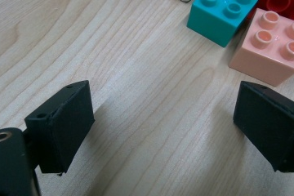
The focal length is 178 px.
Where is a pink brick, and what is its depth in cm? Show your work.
Pixel: (271, 46)
Endpoints: (258, 79), (286, 17)
Size in the image = √((286 - 258)² + (79 - 17)²) = 68 px
Physical size ≈ 4.0 cm
Distance from the camera = focal length × physical size / size in the image = 178 × 4.0 / 68 = 10.5 cm
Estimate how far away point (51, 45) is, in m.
0.12
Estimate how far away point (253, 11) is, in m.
0.12
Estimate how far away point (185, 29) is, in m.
0.13
